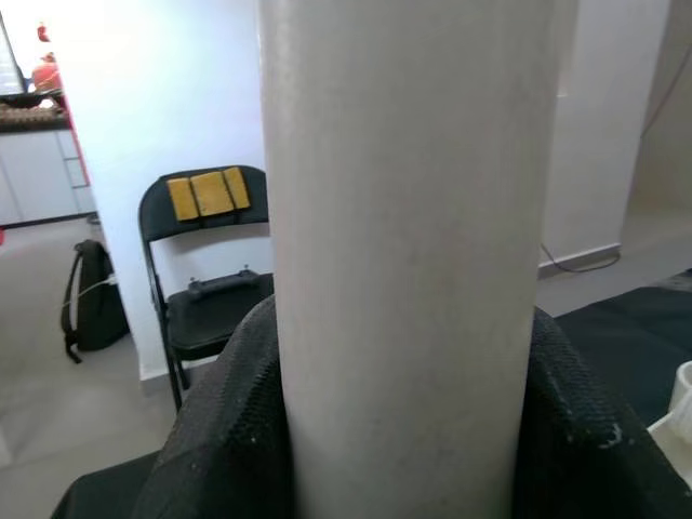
Please compute the straight-line distance between the leg at pixel x=400, y=248 and the surface at x=359, y=202. (in metres) 0.007 meters
Report the depth value at the leg at pixel x=400, y=248. (in metres) 0.053 meters
Estimate the camera's range to the surface at x=688, y=441. (in metres) 0.250 meters
From where this photo was taken, how far away is the surface at x=258, y=378 in metres? 0.061 meters
Work out how far the surface at x=516, y=393 is from the camera's viewpoint. (in metres) 0.060 meters
